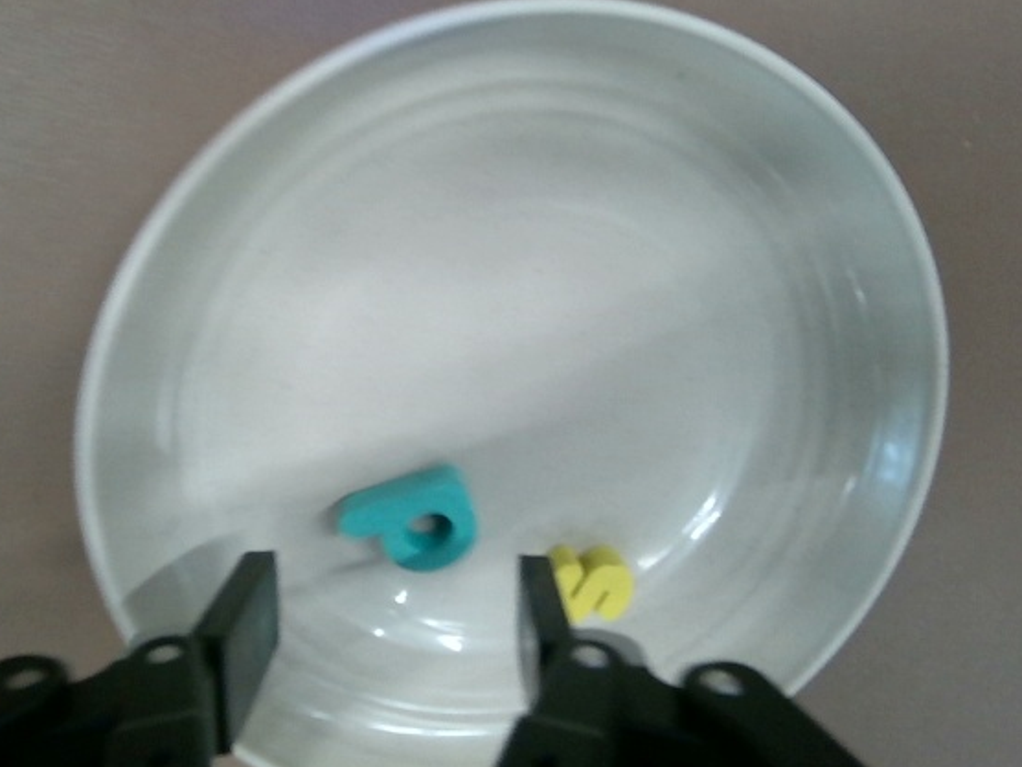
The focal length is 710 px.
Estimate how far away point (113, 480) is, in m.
0.148
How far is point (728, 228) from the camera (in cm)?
17.0
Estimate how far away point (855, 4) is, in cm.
16.8
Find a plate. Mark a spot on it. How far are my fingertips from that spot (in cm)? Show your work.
Where the fingertips would meet: at (400, 593), depth: about 16.4 cm
Plate: at (590, 131), depth: about 15.8 cm
Forward = object depth - fingertip depth = 15.8 - 16.4 = -0.6 cm
Right of the fingertips: about 4.3 cm
Down from the fingertips: about -10.5 cm
Distance = sqrt(forward^2 + right^2 + down^2) = sqrt((-0.6)^2 + 4.3^2 + (-10.5)^2) = 11.4 cm
